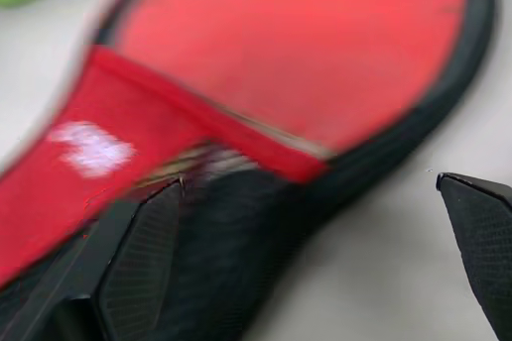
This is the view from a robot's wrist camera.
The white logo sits 15.4 cm from the camera.
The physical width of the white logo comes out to 1.9 cm.
